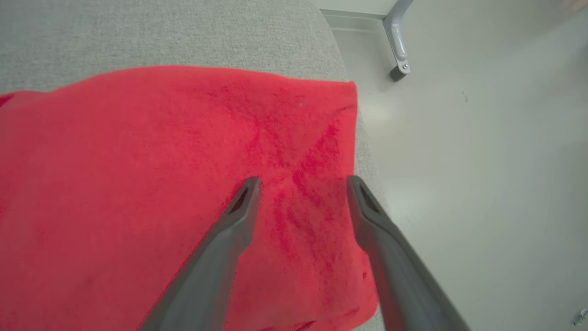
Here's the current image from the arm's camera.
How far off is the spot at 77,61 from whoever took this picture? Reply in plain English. Roughly 168 millimeters from the viewpoint.
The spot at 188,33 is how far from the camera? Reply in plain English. I'd estimate 206 millimeters.
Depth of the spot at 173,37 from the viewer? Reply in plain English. The spot at 173,37 sits about 202 millimeters away.
